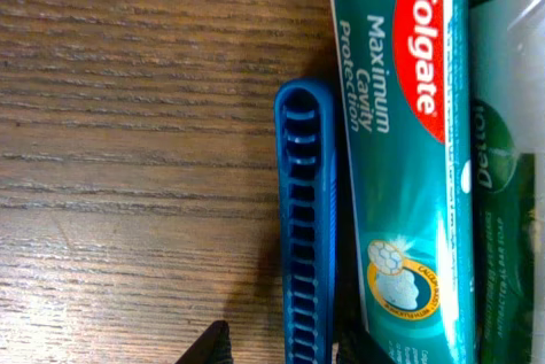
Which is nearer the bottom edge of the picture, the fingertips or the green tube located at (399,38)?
The fingertips.

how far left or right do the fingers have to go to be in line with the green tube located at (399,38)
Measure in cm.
1.8 cm right.

